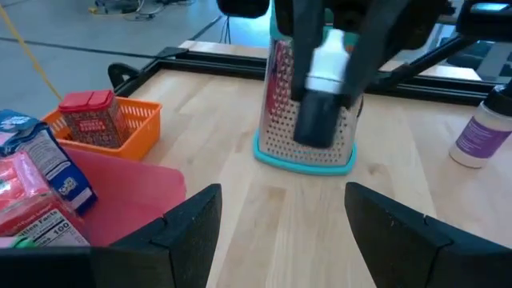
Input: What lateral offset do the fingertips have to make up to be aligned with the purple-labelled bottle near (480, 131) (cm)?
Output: 28.7 centimetres right.
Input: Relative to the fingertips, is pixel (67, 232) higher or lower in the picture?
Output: Lower.
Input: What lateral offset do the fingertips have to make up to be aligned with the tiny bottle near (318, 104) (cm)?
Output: 1.4 centimetres right.
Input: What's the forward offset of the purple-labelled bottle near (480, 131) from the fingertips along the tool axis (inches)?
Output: 9.2 inches.
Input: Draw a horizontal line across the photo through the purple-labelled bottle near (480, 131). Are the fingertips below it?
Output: Yes.
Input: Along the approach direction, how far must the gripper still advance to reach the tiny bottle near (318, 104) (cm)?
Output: 0.7 centimetres.
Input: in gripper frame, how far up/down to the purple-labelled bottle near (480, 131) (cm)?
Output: 4.3 centimetres down.
